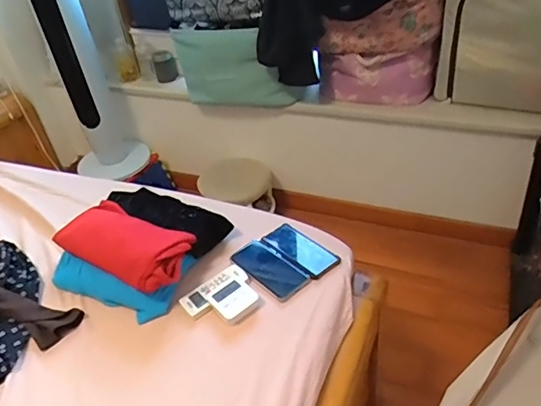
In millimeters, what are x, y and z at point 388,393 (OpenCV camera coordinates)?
(303, 490, 1237)

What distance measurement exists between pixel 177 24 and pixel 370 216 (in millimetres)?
920

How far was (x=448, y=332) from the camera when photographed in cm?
133.3

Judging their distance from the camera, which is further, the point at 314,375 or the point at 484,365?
the point at 484,365

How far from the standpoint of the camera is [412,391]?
1.240 m

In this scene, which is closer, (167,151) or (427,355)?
(427,355)

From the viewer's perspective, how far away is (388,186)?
186.2cm

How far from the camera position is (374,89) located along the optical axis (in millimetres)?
1523

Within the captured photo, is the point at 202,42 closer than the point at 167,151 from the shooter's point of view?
Yes

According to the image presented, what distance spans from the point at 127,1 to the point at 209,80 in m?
0.451

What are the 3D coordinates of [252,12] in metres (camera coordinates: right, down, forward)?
(-0.054, -0.556, 1.404)

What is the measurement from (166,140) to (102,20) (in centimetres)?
48.2

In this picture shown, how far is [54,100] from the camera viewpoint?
1969 millimetres

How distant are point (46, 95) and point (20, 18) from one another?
12.19 inches

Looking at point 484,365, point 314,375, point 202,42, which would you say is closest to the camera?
point 314,375

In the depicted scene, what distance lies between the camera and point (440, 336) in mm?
1326

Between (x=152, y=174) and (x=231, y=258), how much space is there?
1.071m

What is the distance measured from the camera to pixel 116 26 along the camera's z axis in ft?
5.782

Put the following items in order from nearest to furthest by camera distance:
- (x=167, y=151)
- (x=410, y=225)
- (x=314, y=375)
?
(x=314, y=375) → (x=410, y=225) → (x=167, y=151)

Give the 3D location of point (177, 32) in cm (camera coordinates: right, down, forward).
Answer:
(-29.6, -54.6, 153.5)

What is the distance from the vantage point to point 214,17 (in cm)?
144.4

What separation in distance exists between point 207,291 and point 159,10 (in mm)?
1159

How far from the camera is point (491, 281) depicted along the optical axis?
1.526 meters
